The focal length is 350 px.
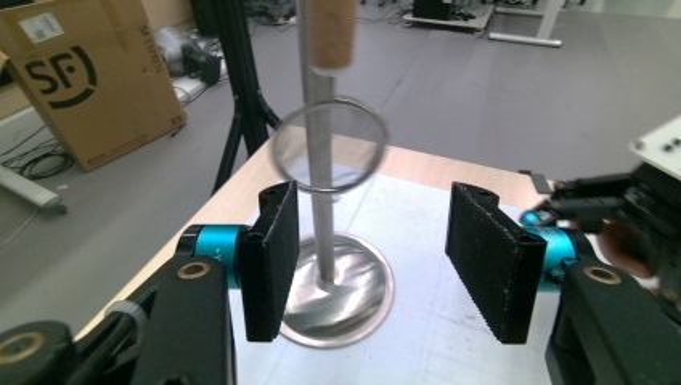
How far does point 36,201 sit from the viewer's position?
4.253ft

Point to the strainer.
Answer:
(330, 145)

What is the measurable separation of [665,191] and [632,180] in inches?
1.19

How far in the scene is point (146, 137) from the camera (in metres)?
1.674

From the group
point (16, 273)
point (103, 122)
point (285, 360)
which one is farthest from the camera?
point (103, 122)

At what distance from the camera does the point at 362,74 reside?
222.1 cm

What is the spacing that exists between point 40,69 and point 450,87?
1935mm

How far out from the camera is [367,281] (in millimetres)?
387

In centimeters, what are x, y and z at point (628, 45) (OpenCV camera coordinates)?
(211.0, -107.9, 253.5)

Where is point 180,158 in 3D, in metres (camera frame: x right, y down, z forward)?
(-0.738, -0.160, 1.603)

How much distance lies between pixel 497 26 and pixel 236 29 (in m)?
2.502

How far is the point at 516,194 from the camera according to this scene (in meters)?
0.515

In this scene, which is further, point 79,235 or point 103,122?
point 103,122

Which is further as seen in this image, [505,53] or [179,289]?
[505,53]

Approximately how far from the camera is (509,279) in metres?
0.074

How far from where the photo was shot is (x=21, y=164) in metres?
1.579

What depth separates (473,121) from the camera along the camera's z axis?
70.50 inches

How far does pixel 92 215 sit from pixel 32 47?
62.7 cm
